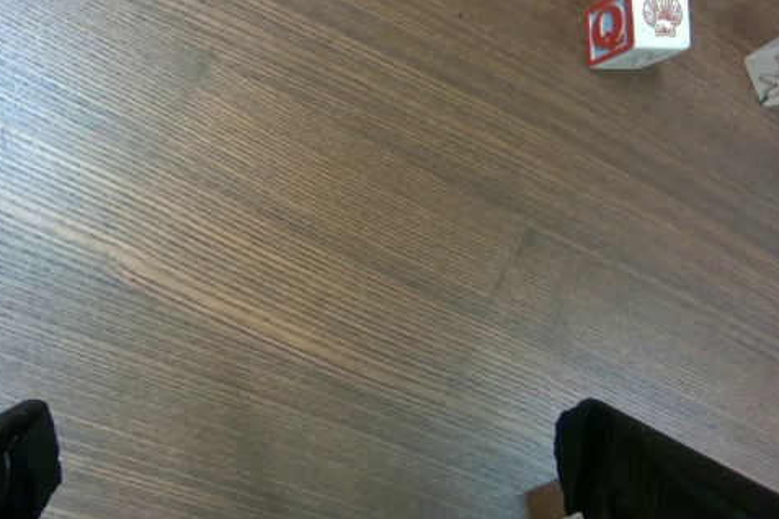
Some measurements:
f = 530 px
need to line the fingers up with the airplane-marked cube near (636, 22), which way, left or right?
right
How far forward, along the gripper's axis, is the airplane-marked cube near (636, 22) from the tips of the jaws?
0.182 m
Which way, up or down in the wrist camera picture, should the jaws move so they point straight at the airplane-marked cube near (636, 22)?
up
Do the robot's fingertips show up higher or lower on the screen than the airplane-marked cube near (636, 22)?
lower
